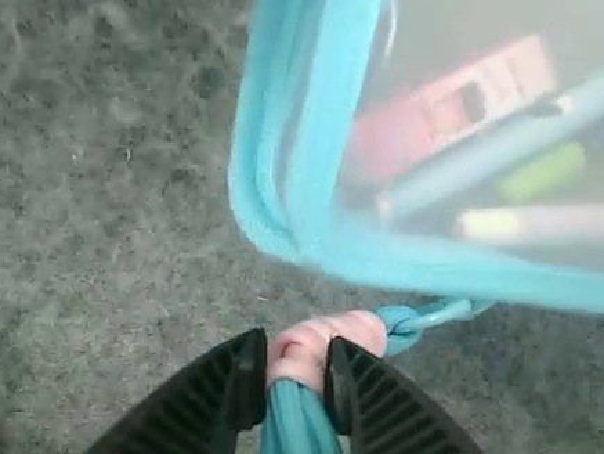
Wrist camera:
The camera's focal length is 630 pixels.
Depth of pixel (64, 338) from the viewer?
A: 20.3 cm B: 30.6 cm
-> A
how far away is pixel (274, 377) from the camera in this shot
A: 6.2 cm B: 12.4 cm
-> B
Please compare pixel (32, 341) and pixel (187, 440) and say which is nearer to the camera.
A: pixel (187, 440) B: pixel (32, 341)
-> A
